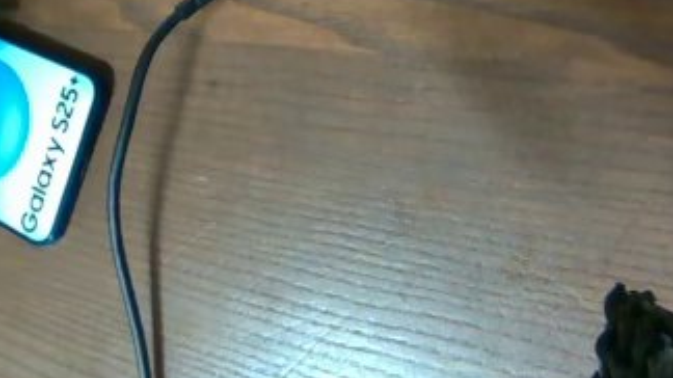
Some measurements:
The depth of the spot at (397, 258) is 228 millimeters.
The z-distance from the camera to the spot at (223, 98) is 246 millimeters.
The direct distance between the spot at (57, 275) and the spot at (223, 98) works out to 103 millimeters.
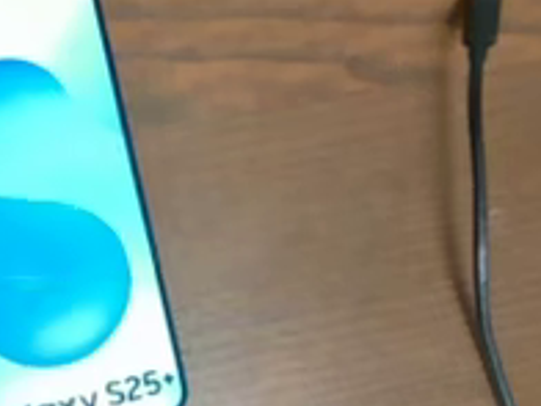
The depth of the spot at (520, 324) is 359 millimeters.
The z-distance from the camera to the spot at (349, 252) is 334 millimeters.
The direct distance between the spot at (324, 341) and the spot at (349, 252) works out to 33 millimeters.
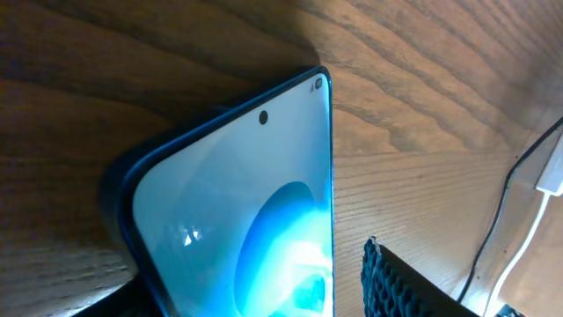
The depth of the spot at (364, 107) is 119 millimeters.
The z-distance from the camera to the spot at (433, 183) is 187 millimeters.
The direct distance between the spot at (364, 107) and the spot at (506, 246) works out to 434 millimeters.
